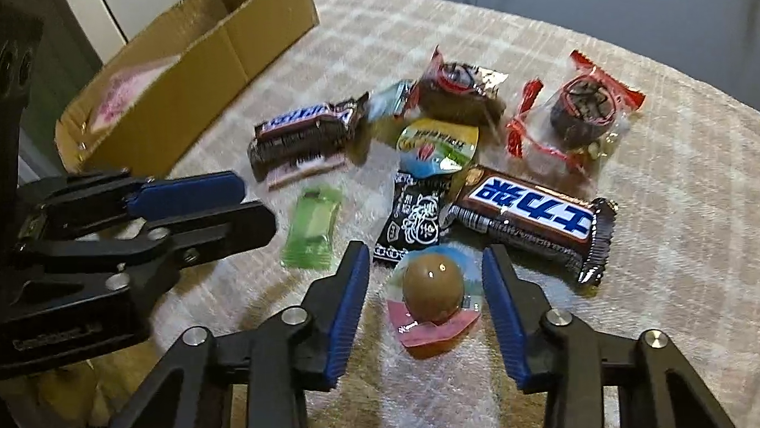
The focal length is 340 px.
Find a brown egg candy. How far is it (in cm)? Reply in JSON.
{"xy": [433, 289], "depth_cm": 12.4}
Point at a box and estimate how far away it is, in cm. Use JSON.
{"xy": [228, 30], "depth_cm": 20.7}
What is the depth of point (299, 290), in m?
0.14
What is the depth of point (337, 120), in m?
0.18
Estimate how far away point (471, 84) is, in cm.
16.6
